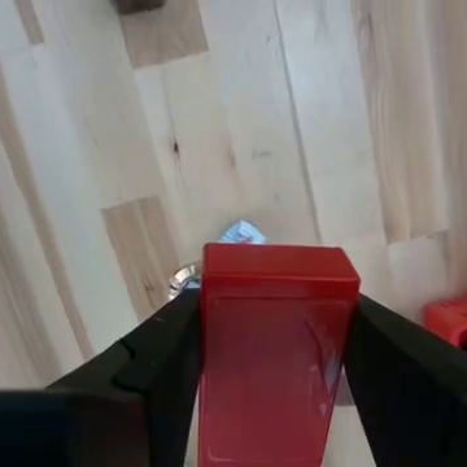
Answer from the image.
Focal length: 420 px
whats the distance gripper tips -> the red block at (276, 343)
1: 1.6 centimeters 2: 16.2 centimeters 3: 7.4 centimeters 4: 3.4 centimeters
1

